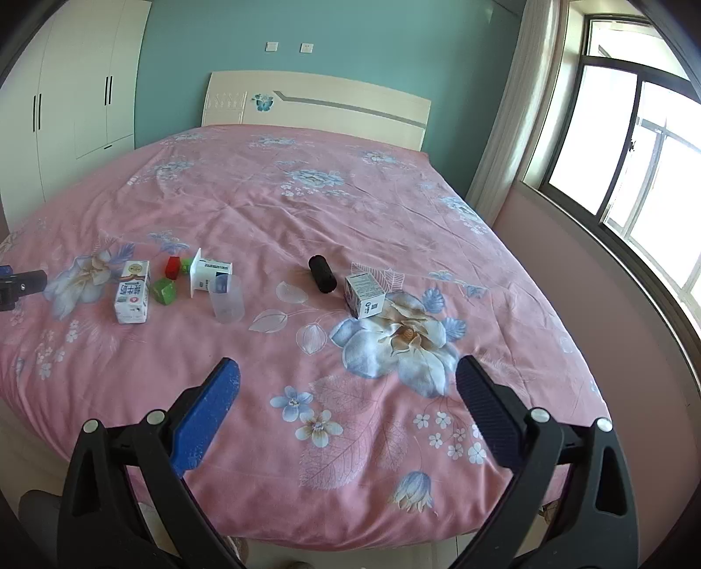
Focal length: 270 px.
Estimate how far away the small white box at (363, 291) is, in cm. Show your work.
Real size ≈ 7.0 cm
Endpoints: (360, 273), (369, 317)
Size in the image = √((369 - 360)² + (317 - 273)²) = 45 px
Distance = focal length × real size / size in the image = 270 × 7.0 / 45 = 42.0 cm
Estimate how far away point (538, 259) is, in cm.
132.0
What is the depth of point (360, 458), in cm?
25.3
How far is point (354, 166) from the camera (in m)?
1.17
